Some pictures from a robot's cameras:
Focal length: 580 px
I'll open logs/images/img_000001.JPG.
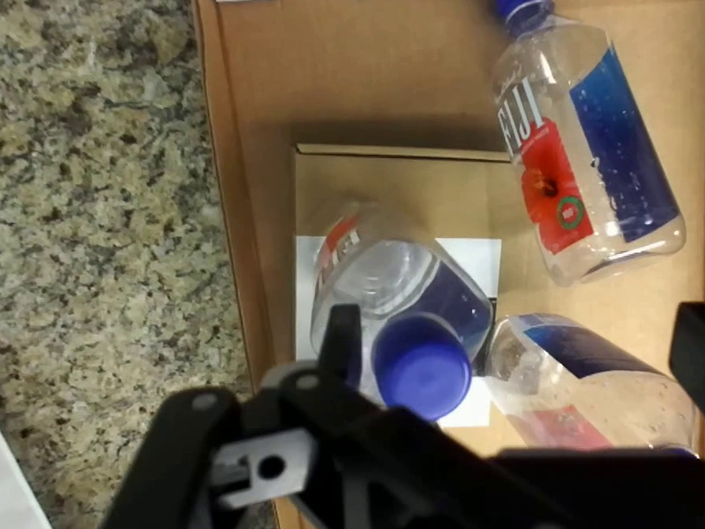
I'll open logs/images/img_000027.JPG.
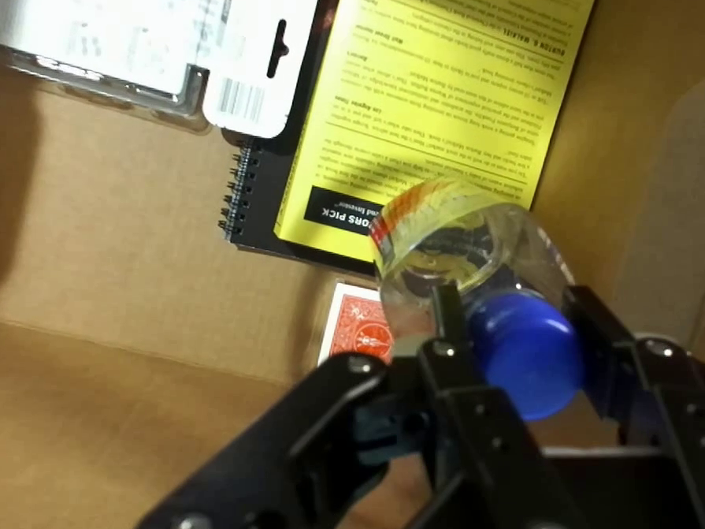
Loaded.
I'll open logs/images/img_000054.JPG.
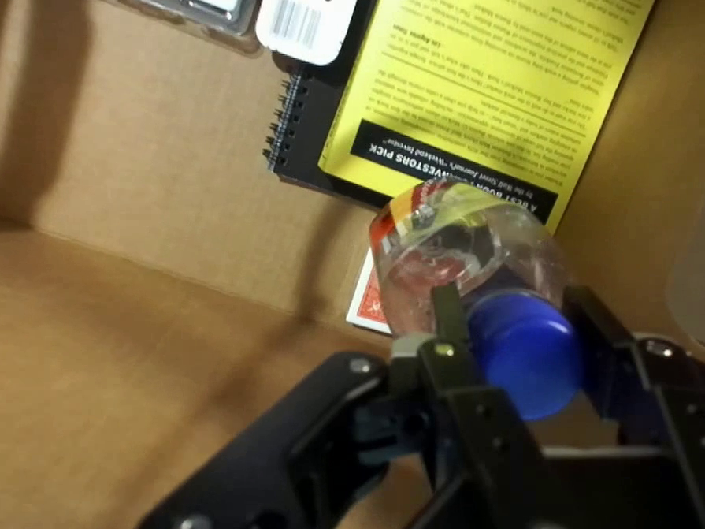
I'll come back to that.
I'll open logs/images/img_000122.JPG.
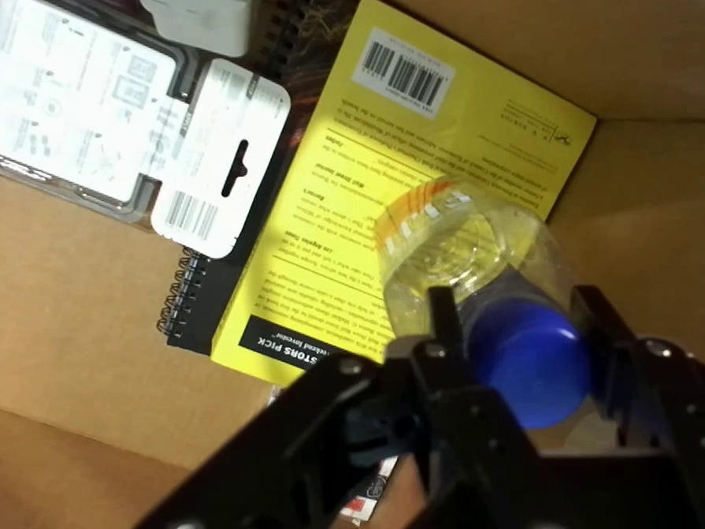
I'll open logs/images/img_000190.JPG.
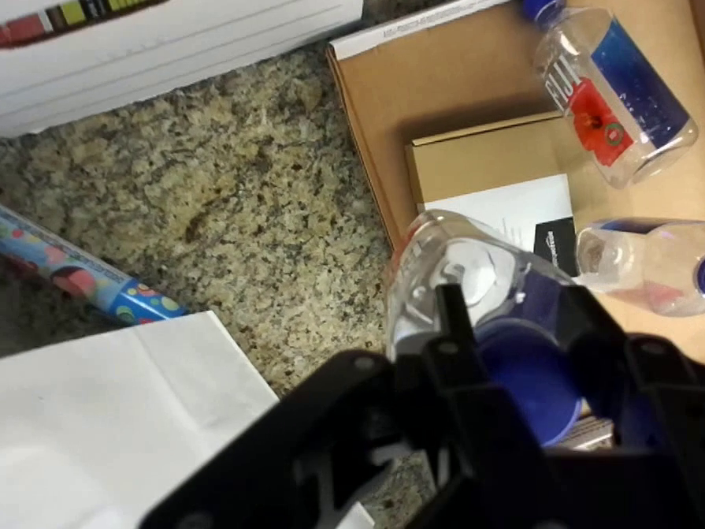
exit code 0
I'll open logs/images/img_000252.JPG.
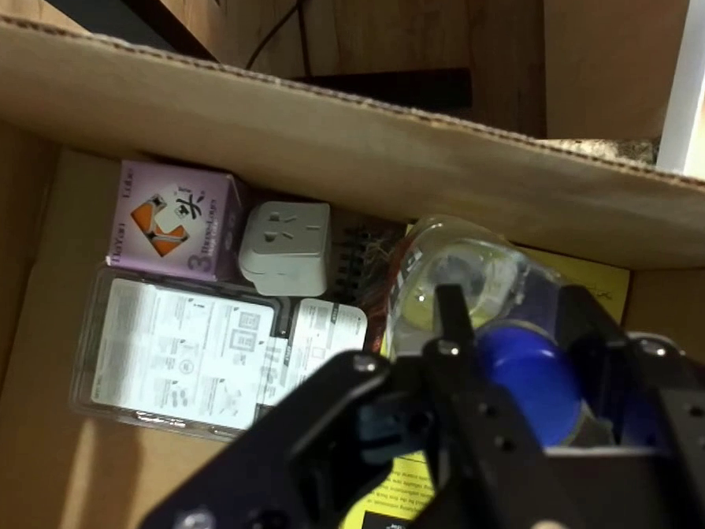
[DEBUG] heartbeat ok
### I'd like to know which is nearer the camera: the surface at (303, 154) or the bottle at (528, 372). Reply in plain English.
The closer one is the bottle at (528, 372).

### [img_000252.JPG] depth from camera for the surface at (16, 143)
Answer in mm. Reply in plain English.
369 mm.

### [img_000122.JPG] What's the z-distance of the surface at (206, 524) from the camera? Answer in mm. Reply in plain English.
About 82 mm from the camera.

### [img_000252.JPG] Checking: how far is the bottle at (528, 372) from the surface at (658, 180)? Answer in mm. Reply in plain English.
About 56 mm.

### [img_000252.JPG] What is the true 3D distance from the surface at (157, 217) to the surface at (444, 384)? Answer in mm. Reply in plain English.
Estimated: 266 mm.

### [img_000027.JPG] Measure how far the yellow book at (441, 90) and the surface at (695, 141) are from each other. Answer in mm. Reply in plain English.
About 165 mm.

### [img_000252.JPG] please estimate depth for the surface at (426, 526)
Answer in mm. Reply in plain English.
It's roughly 81 mm from the lens.

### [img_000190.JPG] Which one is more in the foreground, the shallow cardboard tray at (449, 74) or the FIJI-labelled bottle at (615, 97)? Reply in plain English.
That would be the FIJI-labelled bottle.

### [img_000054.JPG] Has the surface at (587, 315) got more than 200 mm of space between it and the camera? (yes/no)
no

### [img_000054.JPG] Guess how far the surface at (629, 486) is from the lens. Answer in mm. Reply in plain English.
Somewhere near 84 mm.

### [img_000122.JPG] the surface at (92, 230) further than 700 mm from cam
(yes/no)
no

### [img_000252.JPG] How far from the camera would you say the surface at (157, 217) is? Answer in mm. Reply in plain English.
336 mm or so.

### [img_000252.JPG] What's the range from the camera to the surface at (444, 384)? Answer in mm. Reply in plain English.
About 107 mm from the camera.

